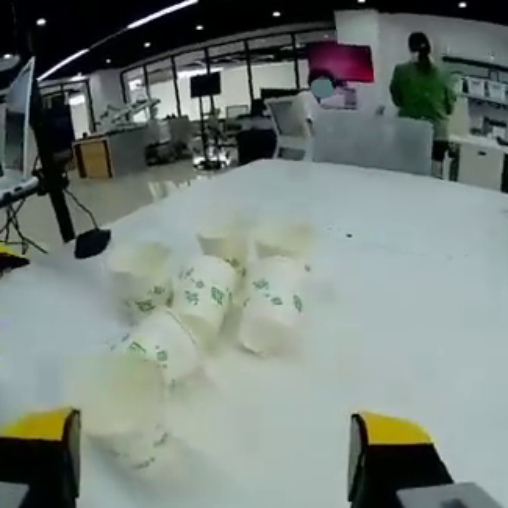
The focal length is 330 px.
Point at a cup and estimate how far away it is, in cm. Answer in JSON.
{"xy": [208, 280], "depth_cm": 34.7}
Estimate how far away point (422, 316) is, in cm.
33.4
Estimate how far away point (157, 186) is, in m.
4.24
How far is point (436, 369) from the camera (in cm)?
26.0
